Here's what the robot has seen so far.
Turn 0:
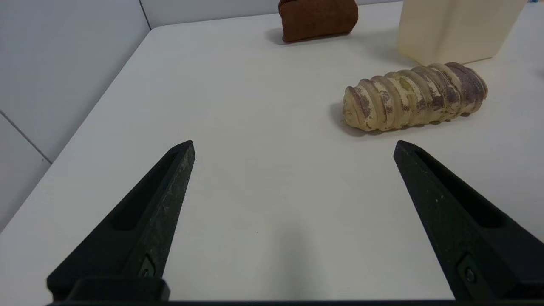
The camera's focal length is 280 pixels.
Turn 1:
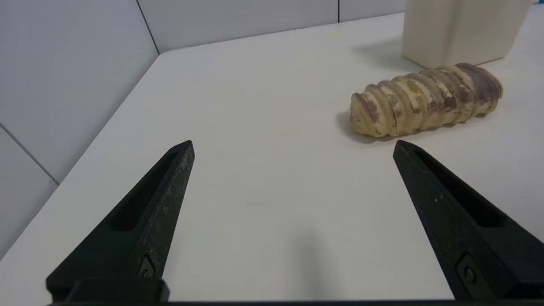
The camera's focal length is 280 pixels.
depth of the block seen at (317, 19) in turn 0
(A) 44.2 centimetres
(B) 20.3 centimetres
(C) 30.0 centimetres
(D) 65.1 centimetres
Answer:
(A) 44.2 centimetres
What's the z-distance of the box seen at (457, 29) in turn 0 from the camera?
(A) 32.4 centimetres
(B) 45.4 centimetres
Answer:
(A) 32.4 centimetres
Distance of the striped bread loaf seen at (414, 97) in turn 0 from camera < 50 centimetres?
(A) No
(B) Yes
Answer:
(B) Yes
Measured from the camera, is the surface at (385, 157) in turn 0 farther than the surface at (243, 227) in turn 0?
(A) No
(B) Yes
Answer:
(B) Yes
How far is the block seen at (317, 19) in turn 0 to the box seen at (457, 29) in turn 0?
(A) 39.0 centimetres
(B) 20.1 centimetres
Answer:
(B) 20.1 centimetres
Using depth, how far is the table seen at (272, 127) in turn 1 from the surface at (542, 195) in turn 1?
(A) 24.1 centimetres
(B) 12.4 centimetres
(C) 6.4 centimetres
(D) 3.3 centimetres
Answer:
(A) 24.1 centimetres
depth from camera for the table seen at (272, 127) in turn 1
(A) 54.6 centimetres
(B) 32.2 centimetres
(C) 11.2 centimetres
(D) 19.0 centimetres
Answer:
(B) 32.2 centimetres
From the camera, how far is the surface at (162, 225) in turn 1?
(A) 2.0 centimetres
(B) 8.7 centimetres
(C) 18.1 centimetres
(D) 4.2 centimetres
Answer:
(B) 8.7 centimetres
